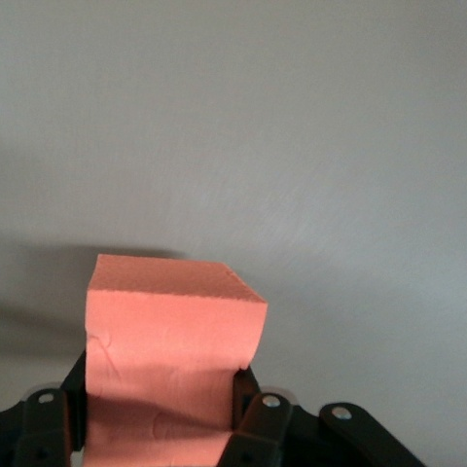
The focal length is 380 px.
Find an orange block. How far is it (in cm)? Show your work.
Pixel: (176, 325)
Edge pixels: (87, 360), (249, 363)
Apparent size = √((249 - 87)² + (363 - 360)²) = 162 px
Physical size ≈ 5.3 cm
Depth = focal length × physical size / apparent size = 380 × 5.3 / 162 = 12.4 cm
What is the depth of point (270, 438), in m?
0.093
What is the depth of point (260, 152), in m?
0.205
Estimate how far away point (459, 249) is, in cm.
24.8
